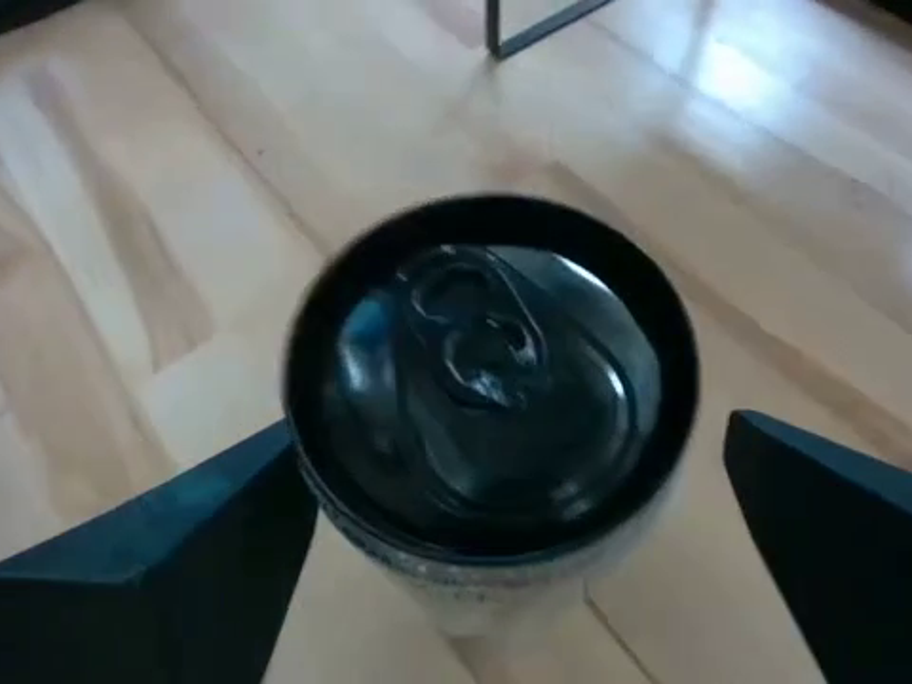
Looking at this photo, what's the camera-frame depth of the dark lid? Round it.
8 cm

